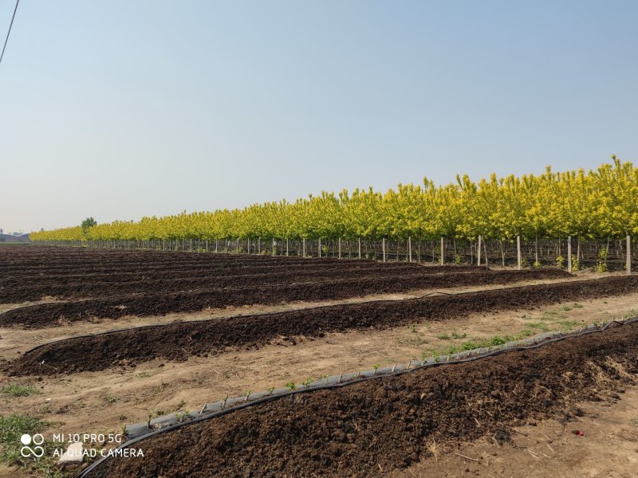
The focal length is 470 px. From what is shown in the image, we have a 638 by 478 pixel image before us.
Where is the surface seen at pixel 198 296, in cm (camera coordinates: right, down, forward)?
(-356, 170, 1391)

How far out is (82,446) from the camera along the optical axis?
15.0 feet

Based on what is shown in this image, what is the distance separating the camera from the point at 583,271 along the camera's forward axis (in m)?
26.0

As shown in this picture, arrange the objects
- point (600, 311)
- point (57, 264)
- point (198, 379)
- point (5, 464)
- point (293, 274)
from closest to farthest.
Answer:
point (5, 464)
point (198, 379)
point (600, 311)
point (293, 274)
point (57, 264)

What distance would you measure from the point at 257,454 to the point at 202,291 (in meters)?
10.6

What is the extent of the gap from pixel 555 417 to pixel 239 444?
3778 mm

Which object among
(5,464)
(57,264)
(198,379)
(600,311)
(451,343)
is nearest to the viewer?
(5,464)

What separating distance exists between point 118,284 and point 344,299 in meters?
8.31

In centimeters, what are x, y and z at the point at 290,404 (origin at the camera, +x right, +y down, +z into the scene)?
(-30, 177, 506)

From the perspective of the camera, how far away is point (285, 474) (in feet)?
13.7

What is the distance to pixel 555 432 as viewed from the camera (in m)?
5.23

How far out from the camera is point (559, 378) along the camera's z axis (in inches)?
259

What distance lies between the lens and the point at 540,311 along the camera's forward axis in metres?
13.2

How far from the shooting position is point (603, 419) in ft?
18.5

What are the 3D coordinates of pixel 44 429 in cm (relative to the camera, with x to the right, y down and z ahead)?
(-298, 207, 512)

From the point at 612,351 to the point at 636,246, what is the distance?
111ft

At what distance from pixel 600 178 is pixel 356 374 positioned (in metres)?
29.6

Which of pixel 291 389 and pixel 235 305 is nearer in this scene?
pixel 291 389

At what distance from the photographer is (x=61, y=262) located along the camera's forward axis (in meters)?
33.2

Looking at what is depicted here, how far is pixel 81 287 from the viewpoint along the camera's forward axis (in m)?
16.9

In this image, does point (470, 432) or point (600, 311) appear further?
point (600, 311)

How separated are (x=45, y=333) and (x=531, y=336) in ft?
34.8

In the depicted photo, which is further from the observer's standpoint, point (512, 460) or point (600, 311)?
point (600, 311)
